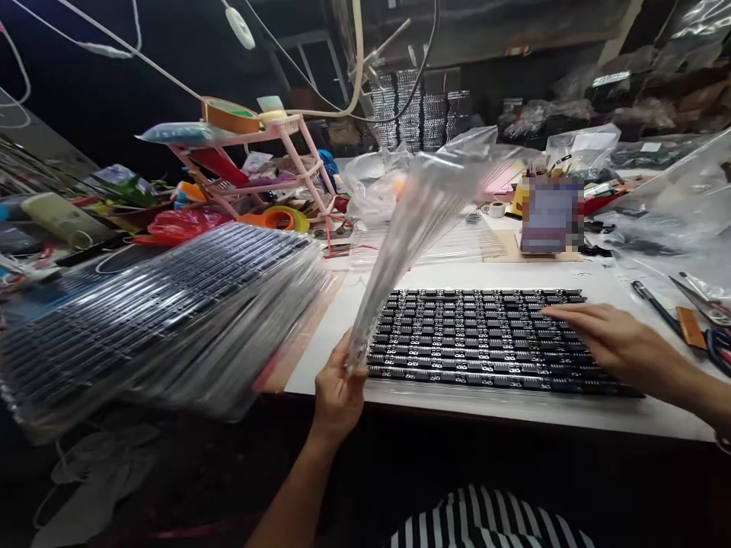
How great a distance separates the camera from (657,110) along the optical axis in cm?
155.3

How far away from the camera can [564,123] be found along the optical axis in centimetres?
160.1

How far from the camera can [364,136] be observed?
10.413 ft

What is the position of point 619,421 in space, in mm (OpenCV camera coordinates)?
(266, 207, 214)

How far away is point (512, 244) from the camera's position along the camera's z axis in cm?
47.7

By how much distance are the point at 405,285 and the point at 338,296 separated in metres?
0.127

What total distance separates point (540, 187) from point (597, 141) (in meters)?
0.405

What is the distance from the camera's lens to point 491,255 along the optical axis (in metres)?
0.470

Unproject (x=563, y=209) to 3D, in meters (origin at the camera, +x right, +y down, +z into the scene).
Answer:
(0.378, -0.165, 0.401)

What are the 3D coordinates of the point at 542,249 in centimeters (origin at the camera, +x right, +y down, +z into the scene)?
(34.0, -6.4, 41.1)

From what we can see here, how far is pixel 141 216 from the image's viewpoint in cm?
78.9

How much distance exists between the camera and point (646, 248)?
0.376 m

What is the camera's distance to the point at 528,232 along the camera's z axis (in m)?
0.411

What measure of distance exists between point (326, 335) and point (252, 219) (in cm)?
50.6

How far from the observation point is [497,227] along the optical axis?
0.542 meters

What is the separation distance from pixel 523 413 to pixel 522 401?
0.015m

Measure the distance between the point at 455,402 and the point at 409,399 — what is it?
5.6 cm

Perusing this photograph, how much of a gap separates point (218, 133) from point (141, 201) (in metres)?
0.495
